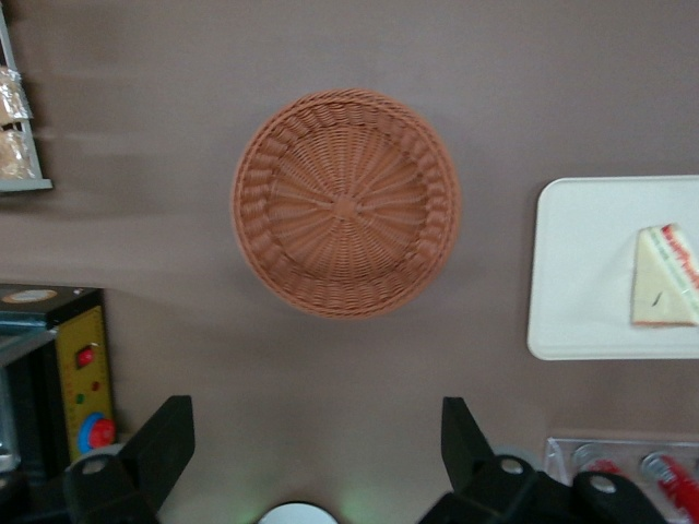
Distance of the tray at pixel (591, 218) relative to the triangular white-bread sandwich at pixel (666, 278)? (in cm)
14.5 cm
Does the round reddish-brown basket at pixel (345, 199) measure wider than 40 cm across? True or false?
false
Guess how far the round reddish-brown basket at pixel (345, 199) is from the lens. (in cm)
58.2 cm
